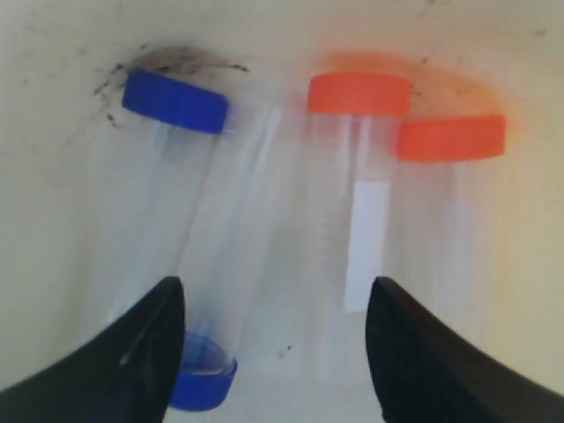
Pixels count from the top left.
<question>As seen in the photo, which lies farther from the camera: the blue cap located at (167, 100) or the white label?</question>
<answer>white label</answer>
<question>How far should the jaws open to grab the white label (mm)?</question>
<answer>13</answer>
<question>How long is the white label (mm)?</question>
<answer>53</answer>
